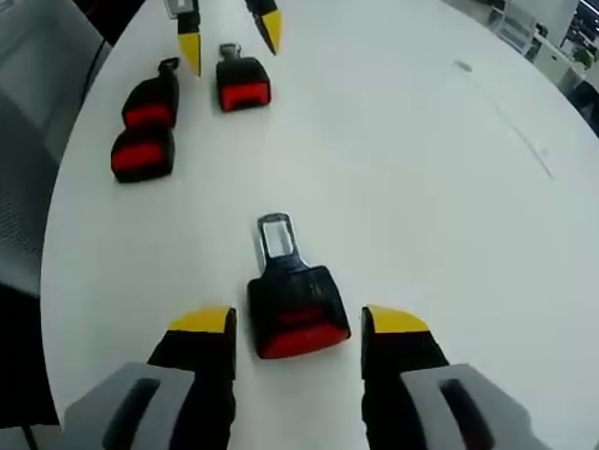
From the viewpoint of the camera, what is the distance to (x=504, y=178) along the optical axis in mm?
250

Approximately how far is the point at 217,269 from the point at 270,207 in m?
0.06

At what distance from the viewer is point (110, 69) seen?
270 millimetres

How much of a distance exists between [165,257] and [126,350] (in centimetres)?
7.3

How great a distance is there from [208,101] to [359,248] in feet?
0.69

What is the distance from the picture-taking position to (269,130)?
0.23 meters

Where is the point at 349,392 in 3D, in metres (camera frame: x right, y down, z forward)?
(0.031, 0.104, 0.138)

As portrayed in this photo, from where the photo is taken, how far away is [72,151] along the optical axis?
19.7 cm

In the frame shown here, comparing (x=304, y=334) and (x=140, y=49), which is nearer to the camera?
(x=304, y=334)

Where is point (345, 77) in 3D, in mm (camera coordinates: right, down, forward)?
(59, -180, 287)

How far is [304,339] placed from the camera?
134mm

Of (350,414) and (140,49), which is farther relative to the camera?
(140,49)

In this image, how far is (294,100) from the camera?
259mm

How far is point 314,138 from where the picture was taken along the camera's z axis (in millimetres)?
236

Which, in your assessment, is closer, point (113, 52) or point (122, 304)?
point (122, 304)

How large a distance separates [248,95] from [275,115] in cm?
3.5

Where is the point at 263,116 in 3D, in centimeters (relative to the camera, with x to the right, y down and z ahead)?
(-3.5, -10.6, 24.2)

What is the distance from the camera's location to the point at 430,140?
0.26 metres

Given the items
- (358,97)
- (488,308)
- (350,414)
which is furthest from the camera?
(358,97)

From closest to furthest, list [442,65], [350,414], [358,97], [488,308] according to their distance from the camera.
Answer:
[350,414], [488,308], [358,97], [442,65]

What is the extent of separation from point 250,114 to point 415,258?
0.20 m

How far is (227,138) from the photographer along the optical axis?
0.22m

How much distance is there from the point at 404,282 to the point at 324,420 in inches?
4.29
